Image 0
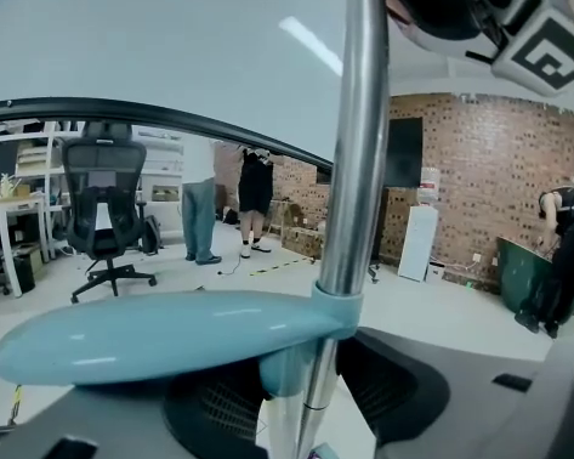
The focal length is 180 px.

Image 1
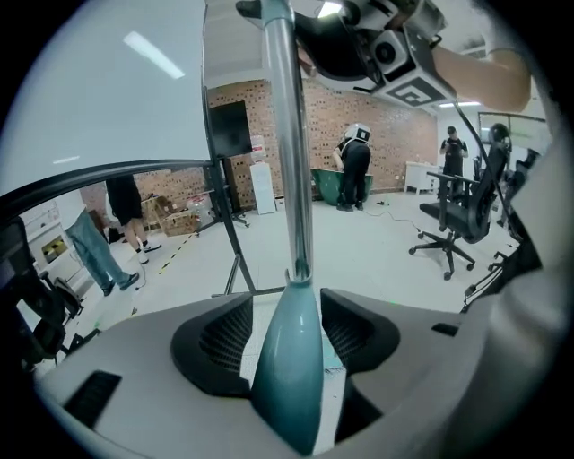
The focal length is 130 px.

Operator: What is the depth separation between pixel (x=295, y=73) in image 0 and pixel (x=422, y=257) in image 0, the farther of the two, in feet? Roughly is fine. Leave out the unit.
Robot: 4
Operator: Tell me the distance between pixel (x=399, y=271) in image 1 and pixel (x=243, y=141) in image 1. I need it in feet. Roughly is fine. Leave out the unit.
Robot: 7
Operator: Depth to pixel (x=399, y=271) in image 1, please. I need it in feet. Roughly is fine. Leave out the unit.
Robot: 3
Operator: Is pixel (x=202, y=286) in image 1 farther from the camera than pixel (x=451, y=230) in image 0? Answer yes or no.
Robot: No.
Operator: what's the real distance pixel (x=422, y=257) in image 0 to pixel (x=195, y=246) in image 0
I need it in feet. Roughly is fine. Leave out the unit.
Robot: 8
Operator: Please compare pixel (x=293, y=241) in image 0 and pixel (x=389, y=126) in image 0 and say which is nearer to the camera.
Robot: pixel (x=389, y=126) in image 0
